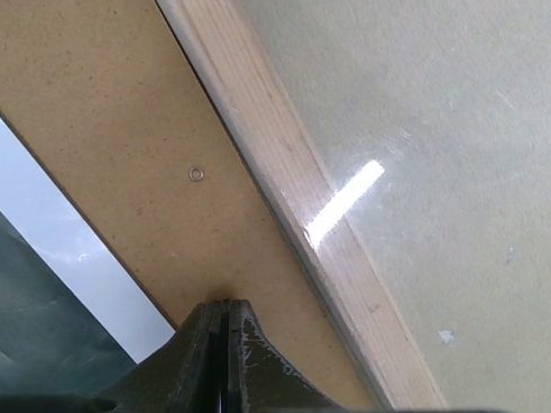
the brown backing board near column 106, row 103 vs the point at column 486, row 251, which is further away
Farther: the point at column 486, row 251
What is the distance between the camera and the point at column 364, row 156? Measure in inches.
Somewhere near 6.2in.
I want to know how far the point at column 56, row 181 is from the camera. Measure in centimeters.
It's roughly 13.3cm from the lens.
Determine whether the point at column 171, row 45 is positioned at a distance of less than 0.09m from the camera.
Nope.
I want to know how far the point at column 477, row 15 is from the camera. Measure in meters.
About 0.158m.
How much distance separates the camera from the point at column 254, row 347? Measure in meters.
Around 0.101m.
